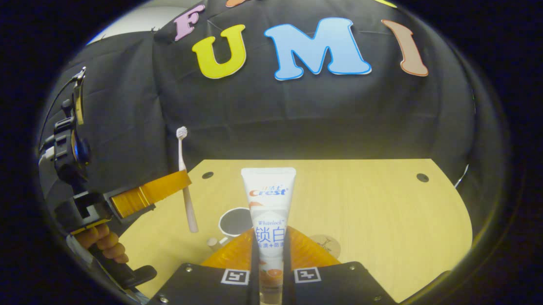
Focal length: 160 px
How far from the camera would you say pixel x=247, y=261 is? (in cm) Maybe 7.7 centimeters.
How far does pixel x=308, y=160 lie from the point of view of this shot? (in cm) 63.5 centimeters or so.
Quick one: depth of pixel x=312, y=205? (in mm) 389 millimeters from the camera.
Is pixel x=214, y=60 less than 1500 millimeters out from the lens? yep
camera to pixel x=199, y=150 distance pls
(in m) About 0.892 meters from the camera.
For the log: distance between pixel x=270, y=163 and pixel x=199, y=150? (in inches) Around 19.7 inches.
